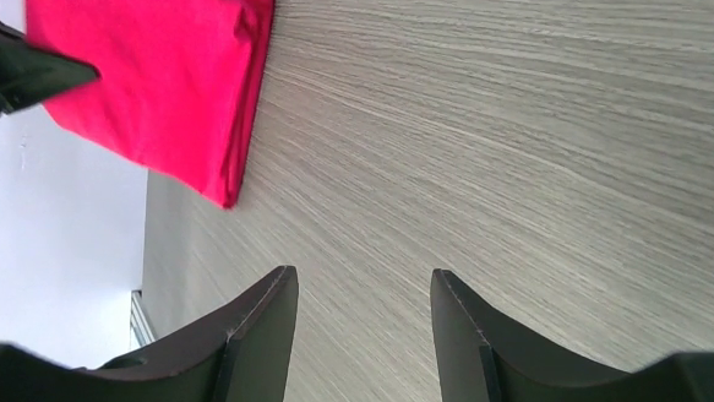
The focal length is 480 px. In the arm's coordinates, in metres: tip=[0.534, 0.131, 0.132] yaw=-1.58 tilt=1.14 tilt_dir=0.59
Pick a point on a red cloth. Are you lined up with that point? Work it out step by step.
Red cloth: pixel (174, 38)
Going straight down, the gripper lands at: (554, 256)
Gap right in the image ≈ -0.330 m
Gap up in the image ≈ 0.173 m
Image right, in the arm's axes = (cos(yaw), sin(yaw)) = (cos(-1.58), sin(-1.58)) = (-0.009, -1.000)
Image up, in the arm's axes = (-sin(yaw), cos(yaw)) = (1.000, -0.009)
Move = gap right * image right + gap up * image up = -0.330 * (-0.009, -1.000) + 0.173 * (1.000, -0.009) = (0.176, 0.328) m
New position = tip + move = (0.534, 0.131) + (0.176, 0.328) = (0.710, 0.459) m
Length of the move = sqrt(0.176^2 + 0.328^2) = 0.372 m
Lined up (within 0.02 m)? 0.372 >= 0.02, so no
